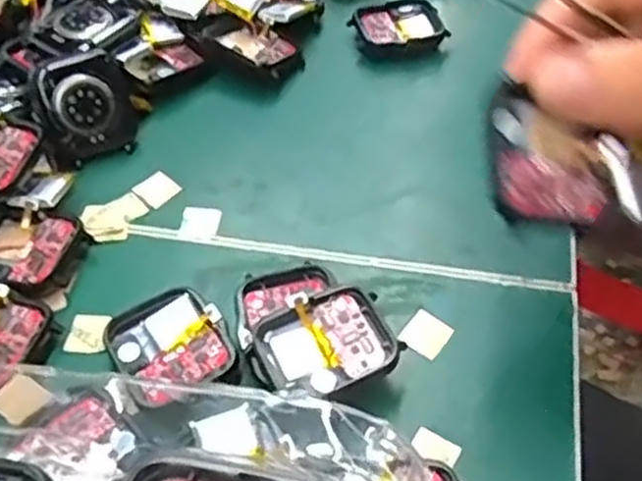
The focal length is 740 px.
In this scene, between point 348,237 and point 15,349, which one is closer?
point 15,349

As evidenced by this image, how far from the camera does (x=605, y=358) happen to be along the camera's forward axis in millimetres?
1071

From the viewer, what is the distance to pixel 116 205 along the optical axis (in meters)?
0.317

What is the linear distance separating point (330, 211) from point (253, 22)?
123 millimetres

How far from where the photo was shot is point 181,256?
0.299m

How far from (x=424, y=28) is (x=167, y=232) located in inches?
6.77

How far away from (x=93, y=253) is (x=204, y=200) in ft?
0.164

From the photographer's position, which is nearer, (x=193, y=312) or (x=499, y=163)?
(x=499, y=163)

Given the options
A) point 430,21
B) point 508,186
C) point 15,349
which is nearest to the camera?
point 508,186

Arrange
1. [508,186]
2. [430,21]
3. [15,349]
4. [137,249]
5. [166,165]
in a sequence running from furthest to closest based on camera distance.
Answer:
[430,21]
[166,165]
[137,249]
[15,349]
[508,186]

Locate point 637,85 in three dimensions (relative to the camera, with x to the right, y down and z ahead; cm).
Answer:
(8.4, -4.1, 19.3)

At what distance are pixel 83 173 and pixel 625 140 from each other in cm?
23.0

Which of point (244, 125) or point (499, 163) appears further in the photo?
point (244, 125)

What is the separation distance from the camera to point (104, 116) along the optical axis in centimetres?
32.8

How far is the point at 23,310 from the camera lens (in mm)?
274

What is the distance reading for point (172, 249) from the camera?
301 millimetres

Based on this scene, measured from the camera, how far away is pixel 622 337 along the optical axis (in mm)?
1078

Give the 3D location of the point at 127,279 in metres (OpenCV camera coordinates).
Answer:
(-0.075, 0.015, 0.293)

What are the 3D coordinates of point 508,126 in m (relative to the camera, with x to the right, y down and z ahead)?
(0.052, -0.032, 0.204)

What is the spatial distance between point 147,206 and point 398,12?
0.171m

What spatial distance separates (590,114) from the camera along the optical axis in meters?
0.202

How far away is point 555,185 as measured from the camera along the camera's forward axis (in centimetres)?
20.3

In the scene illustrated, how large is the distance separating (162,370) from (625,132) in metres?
0.166
